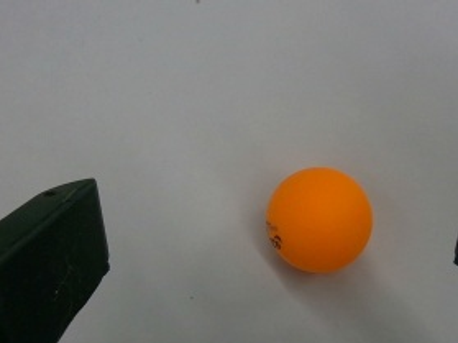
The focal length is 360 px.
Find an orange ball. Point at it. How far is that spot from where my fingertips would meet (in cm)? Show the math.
Where the fingertips would meet: at (283, 217), depth: about 11.2 cm
Orange ball: at (320, 220), depth: about 12.3 cm
Forward = object depth - fingertip depth = 12.3 - 11.2 = 1.1 cm
Right of the fingertips: about 1.4 cm
Down from the fingertips: about 0.2 cm
Total distance = sqrt(forward^2 + right^2 + down^2) = sqrt(1.1^2 + 1.4^2 + 0.2^2) = 1.8 cm
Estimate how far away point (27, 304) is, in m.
0.06
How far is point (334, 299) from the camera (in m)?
0.15
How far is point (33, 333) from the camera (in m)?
0.06
